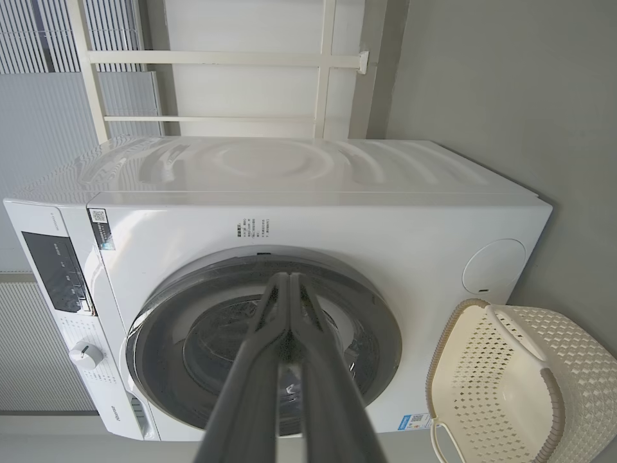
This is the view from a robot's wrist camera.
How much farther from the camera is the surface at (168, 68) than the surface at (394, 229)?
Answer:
586 mm
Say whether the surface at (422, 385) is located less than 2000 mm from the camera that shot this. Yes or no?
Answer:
Yes
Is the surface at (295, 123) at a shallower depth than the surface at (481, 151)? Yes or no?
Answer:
No
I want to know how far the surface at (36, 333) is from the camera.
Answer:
1466 mm
